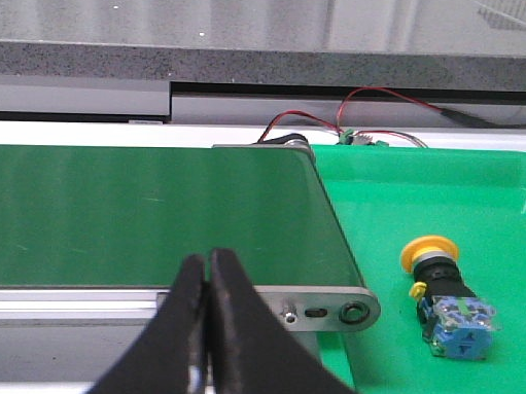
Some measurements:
Operator: If you want to line up with the bright green tray at (x=456, y=195), is it a left or a right move?
Robot: right
Operator: How far does the TCP still need to travel forward to reach the level of the bright green tray at (x=456, y=195)? A rough figure will do. Say it as you would aloud.
Robot: thirteen inches
